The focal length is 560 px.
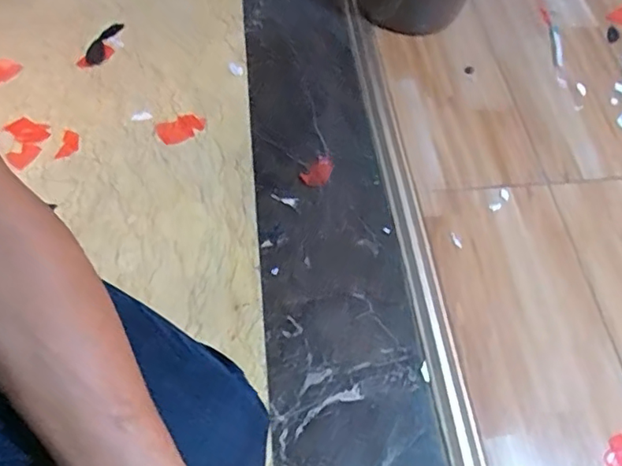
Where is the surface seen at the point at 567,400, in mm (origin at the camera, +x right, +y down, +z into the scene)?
(306, 200, 666)

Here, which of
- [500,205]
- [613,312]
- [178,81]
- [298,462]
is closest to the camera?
[298,462]

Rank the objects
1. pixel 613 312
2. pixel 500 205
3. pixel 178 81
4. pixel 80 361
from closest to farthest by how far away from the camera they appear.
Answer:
pixel 80 361 → pixel 613 312 → pixel 500 205 → pixel 178 81

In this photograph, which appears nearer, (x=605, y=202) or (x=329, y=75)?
(x=605, y=202)

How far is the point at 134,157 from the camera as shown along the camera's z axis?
84.1 centimetres

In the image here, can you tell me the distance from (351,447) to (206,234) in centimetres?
33.6

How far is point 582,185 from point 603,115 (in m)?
0.159

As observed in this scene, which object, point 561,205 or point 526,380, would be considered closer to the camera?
point 526,380

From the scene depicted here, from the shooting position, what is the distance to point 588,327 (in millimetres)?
715

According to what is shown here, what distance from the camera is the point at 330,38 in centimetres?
99.1

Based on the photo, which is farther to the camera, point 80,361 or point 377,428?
point 377,428

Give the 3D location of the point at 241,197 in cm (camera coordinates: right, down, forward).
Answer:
(-10.0, -5.2, 80.6)

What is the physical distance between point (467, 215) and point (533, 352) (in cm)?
20.7

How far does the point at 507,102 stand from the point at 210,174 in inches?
18.91

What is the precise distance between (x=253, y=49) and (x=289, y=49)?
63 mm

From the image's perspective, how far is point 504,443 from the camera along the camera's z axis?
641 millimetres

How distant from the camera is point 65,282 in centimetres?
34.4

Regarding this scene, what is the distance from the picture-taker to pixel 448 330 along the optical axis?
715 millimetres

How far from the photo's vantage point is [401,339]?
699 mm

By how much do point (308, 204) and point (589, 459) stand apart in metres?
0.468

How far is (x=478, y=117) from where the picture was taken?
2.889 feet

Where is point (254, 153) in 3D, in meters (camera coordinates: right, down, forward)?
(-0.087, -0.121, 0.853)

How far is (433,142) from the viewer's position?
0.868 meters
